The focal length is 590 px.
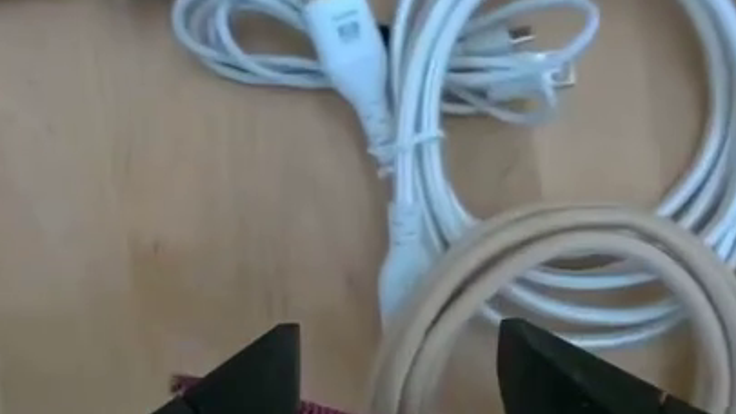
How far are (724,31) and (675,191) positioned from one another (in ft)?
0.188

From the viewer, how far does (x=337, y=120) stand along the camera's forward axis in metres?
0.196

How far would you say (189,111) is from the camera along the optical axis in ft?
0.621

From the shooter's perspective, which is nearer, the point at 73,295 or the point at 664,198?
the point at 73,295

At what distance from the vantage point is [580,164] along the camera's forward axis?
208mm

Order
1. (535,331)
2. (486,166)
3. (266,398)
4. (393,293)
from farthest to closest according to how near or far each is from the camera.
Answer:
(486,166) > (393,293) > (535,331) > (266,398)

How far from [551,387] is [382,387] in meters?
0.096

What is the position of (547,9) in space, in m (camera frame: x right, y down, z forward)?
(0.061, -0.067, 0.209)

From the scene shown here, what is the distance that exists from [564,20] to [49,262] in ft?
0.621

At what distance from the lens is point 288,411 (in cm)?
8.9

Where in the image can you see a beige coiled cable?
(622, 231)

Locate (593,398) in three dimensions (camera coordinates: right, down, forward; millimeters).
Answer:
(28, 24, 73)

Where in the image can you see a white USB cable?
(484,77)

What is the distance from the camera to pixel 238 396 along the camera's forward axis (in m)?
0.072

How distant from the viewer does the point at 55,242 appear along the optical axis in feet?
0.592

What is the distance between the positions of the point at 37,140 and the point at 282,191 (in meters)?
0.079

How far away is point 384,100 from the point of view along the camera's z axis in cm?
17.9

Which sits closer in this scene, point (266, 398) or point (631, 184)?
point (266, 398)

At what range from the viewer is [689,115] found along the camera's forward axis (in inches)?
8.46
